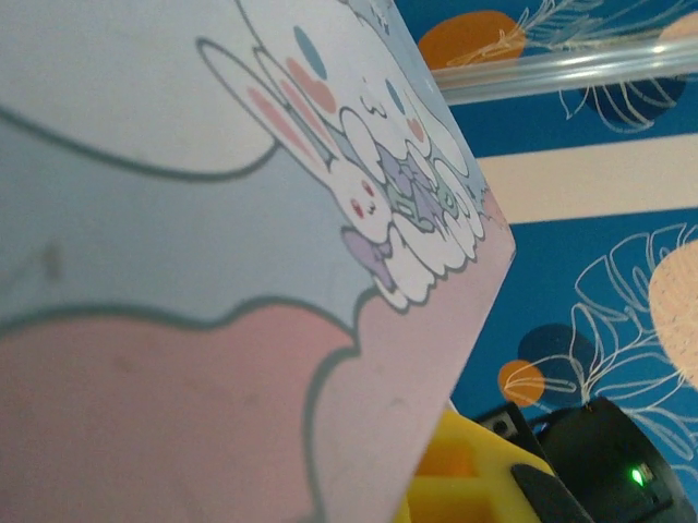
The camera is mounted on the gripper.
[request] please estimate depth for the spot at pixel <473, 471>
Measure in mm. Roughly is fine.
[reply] ~62 mm.
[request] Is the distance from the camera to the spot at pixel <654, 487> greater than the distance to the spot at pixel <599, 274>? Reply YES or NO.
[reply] NO.
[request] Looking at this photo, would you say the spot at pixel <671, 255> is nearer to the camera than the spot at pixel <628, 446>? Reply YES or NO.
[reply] NO.
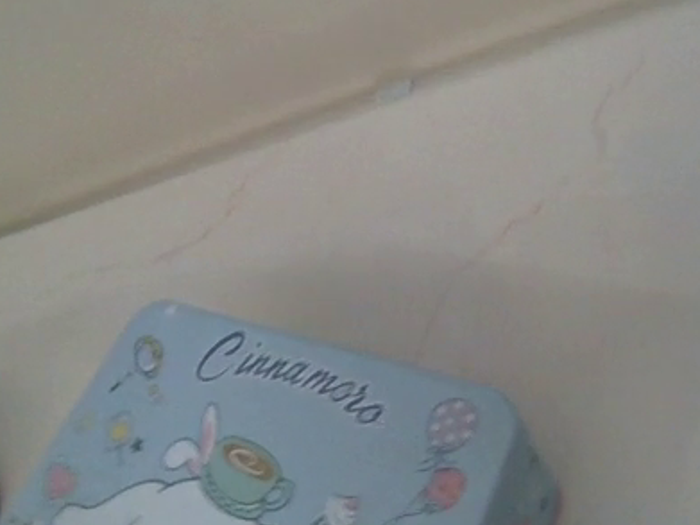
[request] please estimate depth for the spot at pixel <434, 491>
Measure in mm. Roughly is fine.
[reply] ~193 mm.
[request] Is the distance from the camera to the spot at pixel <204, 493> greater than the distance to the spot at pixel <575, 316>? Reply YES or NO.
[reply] NO.
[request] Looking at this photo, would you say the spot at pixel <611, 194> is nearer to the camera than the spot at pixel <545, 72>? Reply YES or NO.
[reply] YES.
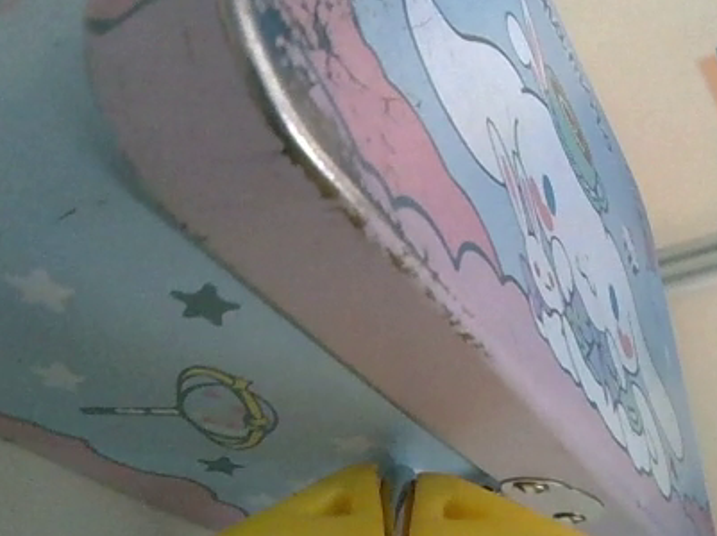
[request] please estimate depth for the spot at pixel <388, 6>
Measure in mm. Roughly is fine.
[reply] ~75 mm.
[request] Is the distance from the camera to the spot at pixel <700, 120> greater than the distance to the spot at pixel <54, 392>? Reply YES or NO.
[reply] YES.
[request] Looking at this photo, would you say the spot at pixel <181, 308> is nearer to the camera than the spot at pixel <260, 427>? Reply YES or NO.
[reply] YES.
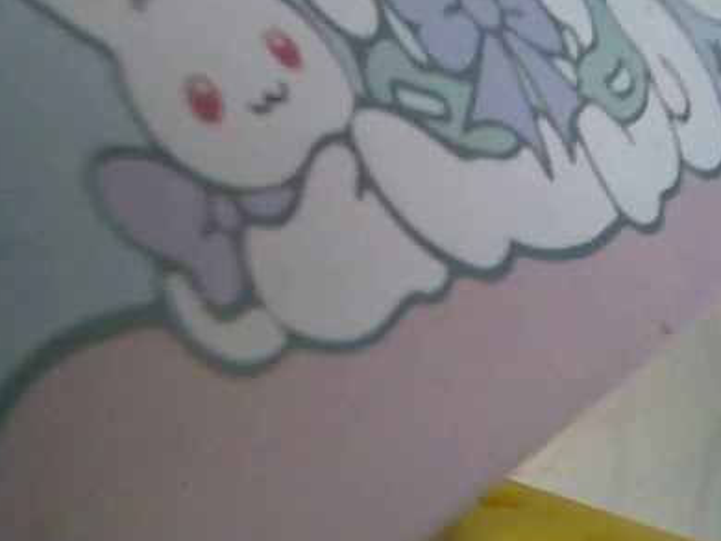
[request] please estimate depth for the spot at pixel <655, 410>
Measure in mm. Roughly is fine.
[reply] ~210 mm.
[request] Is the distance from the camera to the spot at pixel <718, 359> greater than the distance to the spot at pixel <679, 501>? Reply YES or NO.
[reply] YES.
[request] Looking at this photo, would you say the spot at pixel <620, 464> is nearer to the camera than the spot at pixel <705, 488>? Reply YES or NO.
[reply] YES.
